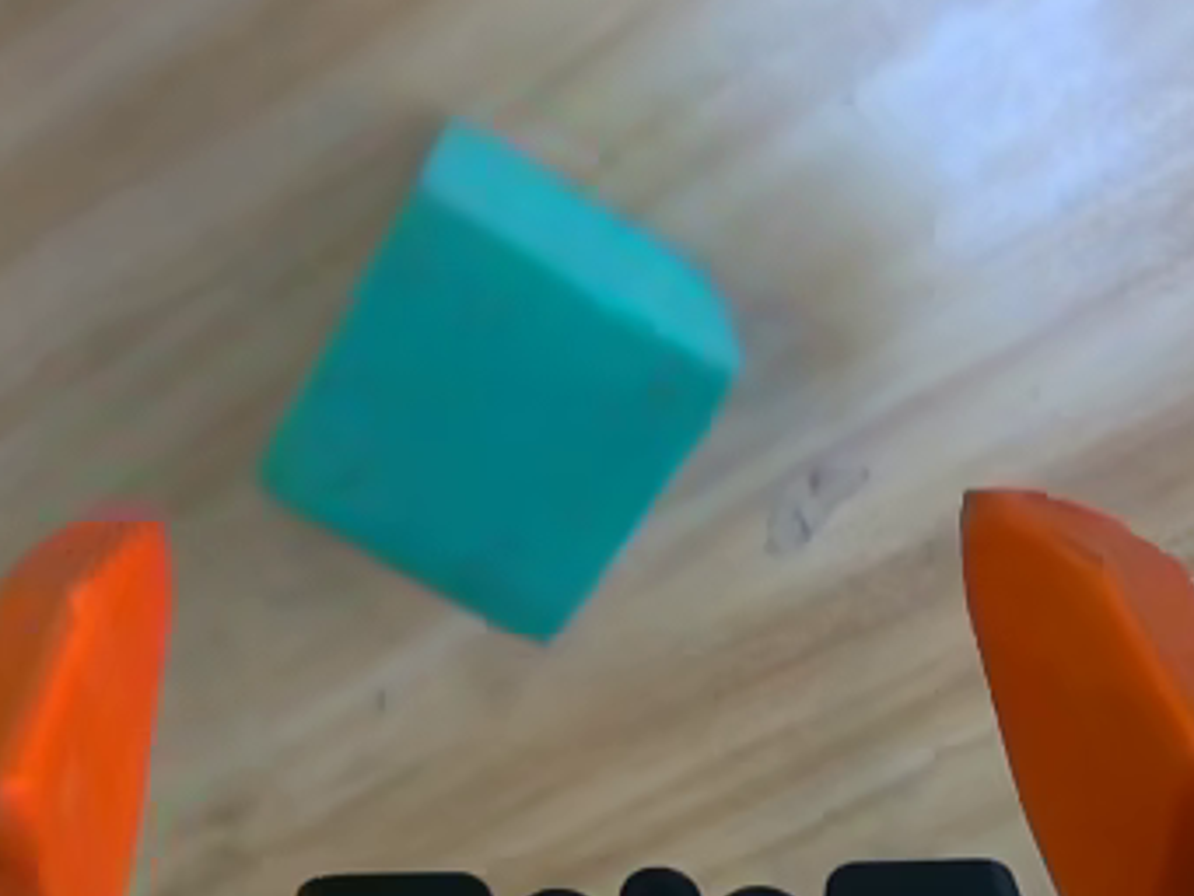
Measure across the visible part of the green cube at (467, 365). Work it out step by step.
Physical size ≈ 3.9 cm
Edges: (351, 300), (668, 478)
Size in the image = √((668 - 351)² + (478 - 300)²) = 364 px
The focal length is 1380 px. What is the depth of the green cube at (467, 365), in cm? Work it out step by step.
Distance = focal length · physical size / size in the image = 1380 · 3.9 / 364 = 14.8 cm
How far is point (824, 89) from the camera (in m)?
0.17
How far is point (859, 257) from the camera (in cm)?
18.0
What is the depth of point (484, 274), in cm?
14.2
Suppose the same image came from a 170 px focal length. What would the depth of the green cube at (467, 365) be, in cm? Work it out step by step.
Distance = focal length · physical size / size in the image = 170 · 3.9 / 364 = 1.8 cm
